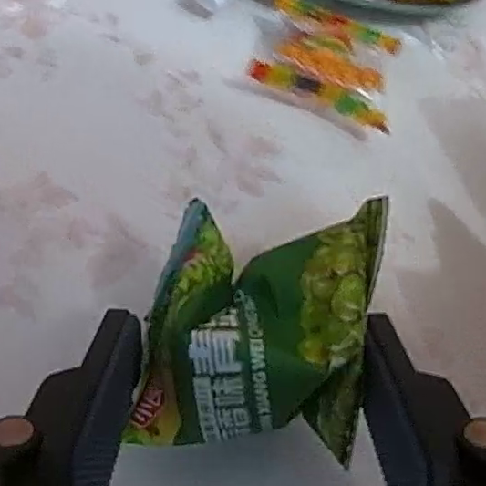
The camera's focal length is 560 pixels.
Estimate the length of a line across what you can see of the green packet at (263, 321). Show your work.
Physical size ≈ 4.3 cm
Edges: (152, 306), (363, 335)
Size in pixels = sqrt((363 - 152)^2 + (335 - 306)^2) = 213 px
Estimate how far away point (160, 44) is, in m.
0.212
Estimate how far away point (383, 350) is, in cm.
10.1
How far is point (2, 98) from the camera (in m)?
0.180
